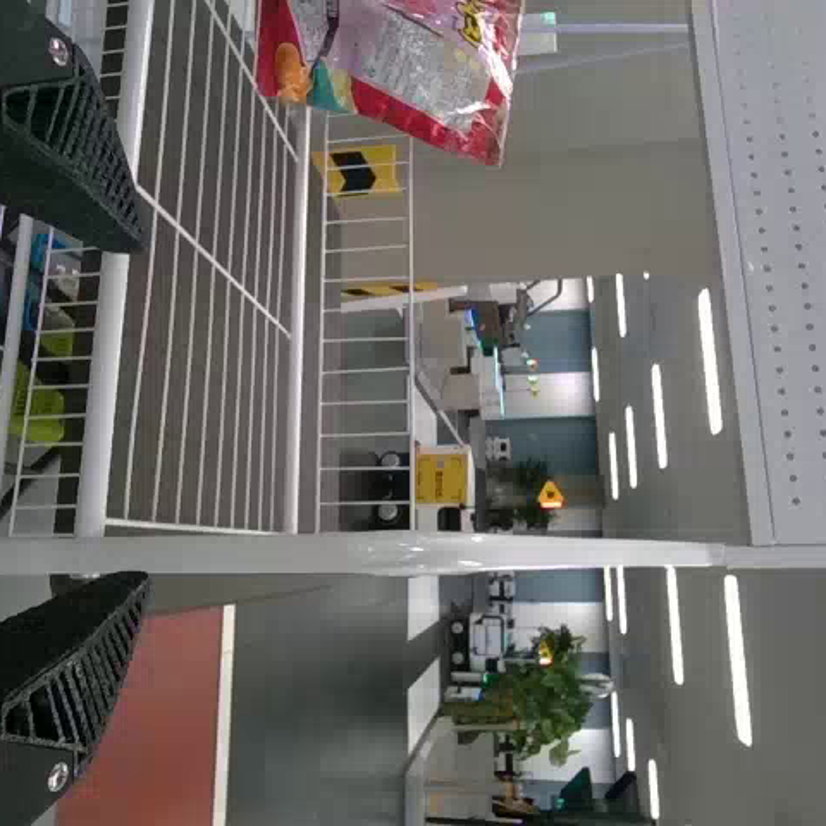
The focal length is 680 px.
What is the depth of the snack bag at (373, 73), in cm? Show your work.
Physical span ≈ 20.7 cm
Edge pixels: (258, 66), (512, 82)
Span in the image = √((512 - 258)² + (82 - 66)²) = 255 px
Distance from the camera = focal length · physical span / span in the image = 680 · 20.7 / 255 = 55.2 cm
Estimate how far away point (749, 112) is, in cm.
54.5
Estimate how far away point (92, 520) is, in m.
0.287
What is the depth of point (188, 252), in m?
0.399
